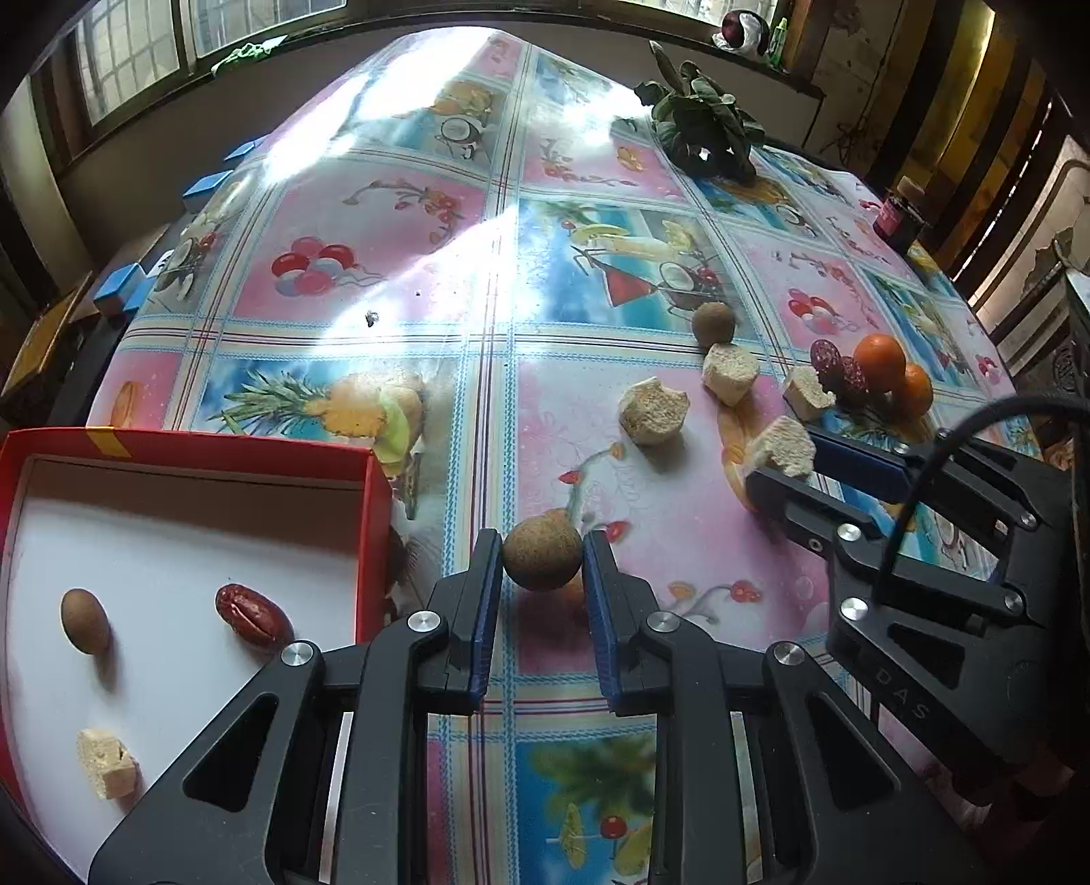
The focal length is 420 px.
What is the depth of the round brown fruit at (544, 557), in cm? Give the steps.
True size ≈ 2.2 cm
Edge pixels: (529, 517), (556, 589)
Apparent size = sqrt((556 - 529)^2 + (589 - 517)^2) = 77 px
Depth = focal length * true size / apparent size = 420 * 2.2 / 77 = 12.0 cm
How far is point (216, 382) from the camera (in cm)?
15.5
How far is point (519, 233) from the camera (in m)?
0.223
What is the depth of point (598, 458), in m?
0.156
